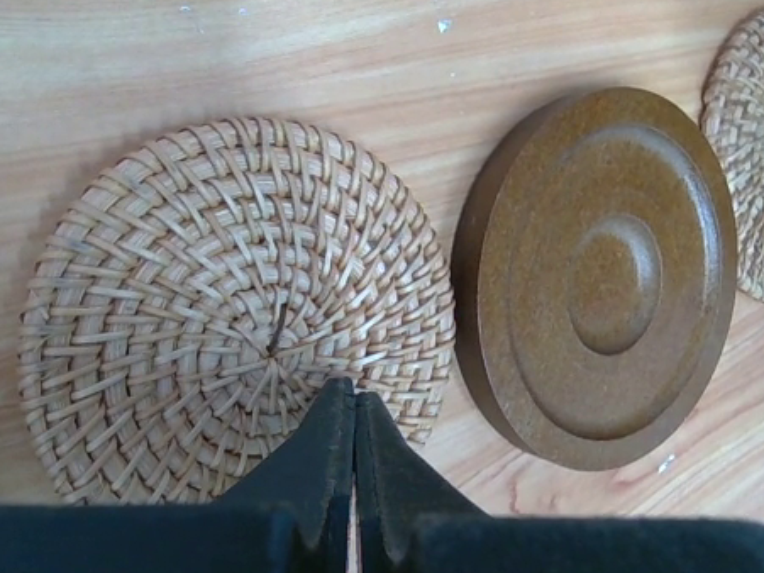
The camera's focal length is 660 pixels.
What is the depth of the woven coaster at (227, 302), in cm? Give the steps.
Real size ≈ 9.2 cm
Opposite edges: (18, 359), (441, 249)
Size in the image = √((441 - 18)² + (359 - 249)²) = 437 px
Distance = focal length · real size / size in the image = 660 · 9.2 / 437 = 13.9 cm
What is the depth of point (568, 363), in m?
0.185
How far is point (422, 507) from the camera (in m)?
0.081
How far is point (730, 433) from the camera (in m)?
0.246
